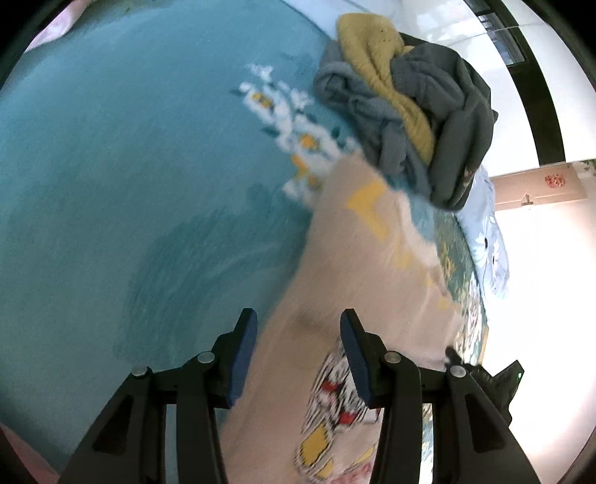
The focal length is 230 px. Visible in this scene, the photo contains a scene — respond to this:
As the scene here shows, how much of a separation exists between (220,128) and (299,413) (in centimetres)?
23.9

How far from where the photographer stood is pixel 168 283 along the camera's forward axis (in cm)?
12.7

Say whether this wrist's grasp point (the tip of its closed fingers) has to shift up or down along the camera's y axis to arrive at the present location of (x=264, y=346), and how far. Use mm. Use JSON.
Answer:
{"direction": "down", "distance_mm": 29}

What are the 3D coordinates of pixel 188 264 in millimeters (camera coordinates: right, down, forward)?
(-68, 5, 136)

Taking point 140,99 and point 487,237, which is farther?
point 487,237

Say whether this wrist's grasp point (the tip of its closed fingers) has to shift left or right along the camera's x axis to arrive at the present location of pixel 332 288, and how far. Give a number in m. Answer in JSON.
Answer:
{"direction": "right", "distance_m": 0.031}

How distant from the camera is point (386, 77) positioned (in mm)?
204

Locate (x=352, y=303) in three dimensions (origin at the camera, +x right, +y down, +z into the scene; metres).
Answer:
(0.050, 0.040, 0.189)

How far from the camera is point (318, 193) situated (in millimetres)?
208

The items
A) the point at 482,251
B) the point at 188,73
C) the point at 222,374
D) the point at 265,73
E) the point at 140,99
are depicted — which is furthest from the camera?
the point at 482,251

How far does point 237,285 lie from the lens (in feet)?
0.509

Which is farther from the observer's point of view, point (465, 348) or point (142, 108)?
point (465, 348)

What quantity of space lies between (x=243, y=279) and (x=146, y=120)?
0.464 feet

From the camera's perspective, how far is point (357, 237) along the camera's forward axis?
7.75 inches

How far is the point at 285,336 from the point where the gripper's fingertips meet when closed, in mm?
39

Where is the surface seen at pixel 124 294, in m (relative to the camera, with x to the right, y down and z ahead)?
(-0.102, 0.022, 0.109)

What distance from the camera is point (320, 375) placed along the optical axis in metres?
0.169

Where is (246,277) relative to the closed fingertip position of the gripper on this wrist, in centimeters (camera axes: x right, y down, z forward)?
(-3.4, -2.0, 3.0)

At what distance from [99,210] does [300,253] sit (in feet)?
0.511

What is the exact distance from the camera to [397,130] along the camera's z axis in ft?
0.760

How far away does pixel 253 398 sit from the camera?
0.458 feet

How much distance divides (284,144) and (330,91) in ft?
0.326

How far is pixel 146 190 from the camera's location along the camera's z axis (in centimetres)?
12.1

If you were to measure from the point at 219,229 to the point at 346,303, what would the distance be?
0.117 metres

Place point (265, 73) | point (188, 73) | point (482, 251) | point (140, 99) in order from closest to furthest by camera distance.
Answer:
point (140, 99) → point (188, 73) → point (265, 73) → point (482, 251)

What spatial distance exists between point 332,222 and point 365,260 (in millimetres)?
47

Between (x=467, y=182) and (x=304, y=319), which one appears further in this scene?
(x=467, y=182)
